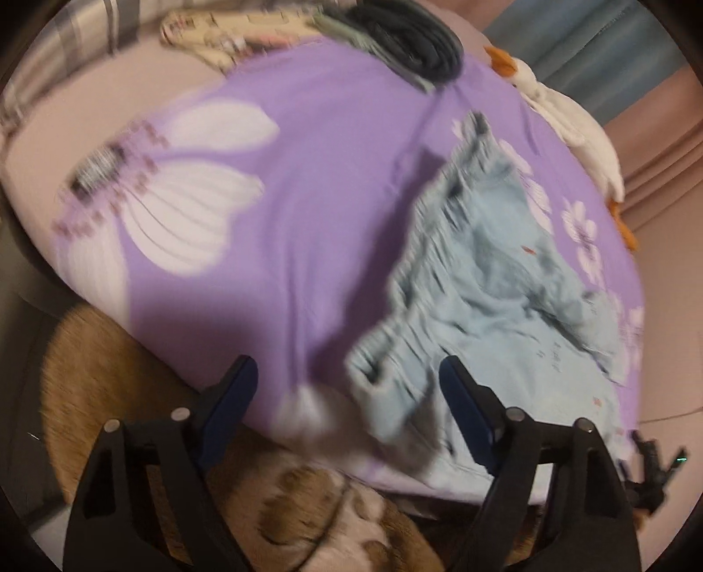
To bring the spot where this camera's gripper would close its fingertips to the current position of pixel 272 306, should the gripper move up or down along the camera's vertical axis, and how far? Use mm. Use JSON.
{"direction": "up", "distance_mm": 26}

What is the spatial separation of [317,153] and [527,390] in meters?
0.247

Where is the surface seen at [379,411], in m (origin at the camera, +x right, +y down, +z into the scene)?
(0.010, 0.046, 0.094)

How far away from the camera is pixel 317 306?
14.0 centimetres

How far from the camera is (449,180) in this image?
0.155 m

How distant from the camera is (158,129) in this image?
0.126 m

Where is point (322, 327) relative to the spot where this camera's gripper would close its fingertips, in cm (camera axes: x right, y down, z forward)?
(-1.5, -1.5, 0.8)

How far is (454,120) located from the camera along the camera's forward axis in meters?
0.319

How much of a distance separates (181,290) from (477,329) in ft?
0.611

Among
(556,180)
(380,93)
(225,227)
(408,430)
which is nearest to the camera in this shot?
(408,430)

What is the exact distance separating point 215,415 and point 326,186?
0.484ft

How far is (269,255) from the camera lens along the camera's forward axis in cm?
13.6

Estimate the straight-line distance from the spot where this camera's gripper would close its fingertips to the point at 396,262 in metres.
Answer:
0.071

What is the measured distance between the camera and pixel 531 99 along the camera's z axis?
573 millimetres

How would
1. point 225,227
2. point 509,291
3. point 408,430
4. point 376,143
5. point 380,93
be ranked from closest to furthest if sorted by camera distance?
point 408,430
point 225,227
point 509,291
point 376,143
point 380,93

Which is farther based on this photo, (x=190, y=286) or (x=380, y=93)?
(x=380, y=93)

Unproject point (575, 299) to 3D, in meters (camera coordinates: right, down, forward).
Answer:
(0.221, 0.011, 0.199)

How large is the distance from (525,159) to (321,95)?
1.448 feet

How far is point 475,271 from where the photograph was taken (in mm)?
187

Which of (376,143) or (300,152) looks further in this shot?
(376,143)

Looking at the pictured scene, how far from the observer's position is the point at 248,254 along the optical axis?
13.1 cm

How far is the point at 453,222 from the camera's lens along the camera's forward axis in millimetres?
178

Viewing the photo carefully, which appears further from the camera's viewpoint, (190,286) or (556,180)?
(556,180)

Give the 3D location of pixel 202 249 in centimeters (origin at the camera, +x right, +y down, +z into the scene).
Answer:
(-7.6, -2.0, 12.1)

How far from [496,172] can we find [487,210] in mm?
41

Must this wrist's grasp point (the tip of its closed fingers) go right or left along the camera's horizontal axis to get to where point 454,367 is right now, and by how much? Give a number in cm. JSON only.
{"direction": "right", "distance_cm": 4.0}

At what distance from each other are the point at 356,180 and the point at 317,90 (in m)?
0.117
